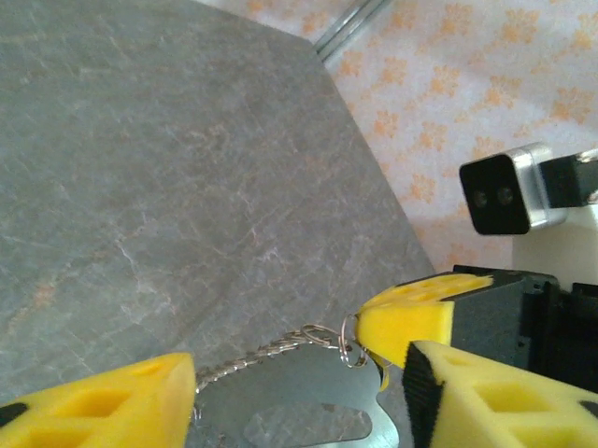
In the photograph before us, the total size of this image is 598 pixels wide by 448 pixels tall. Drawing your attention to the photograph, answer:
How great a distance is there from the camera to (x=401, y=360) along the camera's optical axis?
0.485 ft

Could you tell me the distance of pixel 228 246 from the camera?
357mm

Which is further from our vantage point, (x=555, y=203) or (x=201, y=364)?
(x=201, y=364)

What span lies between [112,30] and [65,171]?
188 millimetres

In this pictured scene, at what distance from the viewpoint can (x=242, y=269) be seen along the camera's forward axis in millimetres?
357

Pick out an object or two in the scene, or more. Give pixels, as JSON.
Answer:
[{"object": "short fine chain", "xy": [256, 357]}, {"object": "small split ring", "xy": [347, 338]}]

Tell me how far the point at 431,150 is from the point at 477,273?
0.503 meters

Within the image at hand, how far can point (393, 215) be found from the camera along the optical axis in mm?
625

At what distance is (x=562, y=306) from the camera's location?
0.161 m

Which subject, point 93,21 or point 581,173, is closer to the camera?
point 581,173

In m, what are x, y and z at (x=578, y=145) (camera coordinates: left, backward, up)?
(-0.411, -0.526, 0.115)

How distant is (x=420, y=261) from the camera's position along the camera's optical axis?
619mm

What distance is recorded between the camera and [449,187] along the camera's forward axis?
2.123ft

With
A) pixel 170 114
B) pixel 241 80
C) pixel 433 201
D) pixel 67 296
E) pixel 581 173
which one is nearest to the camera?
pixel 581 173

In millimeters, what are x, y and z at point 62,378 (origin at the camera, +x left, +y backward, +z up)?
(144, -225, -95)

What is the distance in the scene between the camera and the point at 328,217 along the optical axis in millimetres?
493

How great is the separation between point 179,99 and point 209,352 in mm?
268
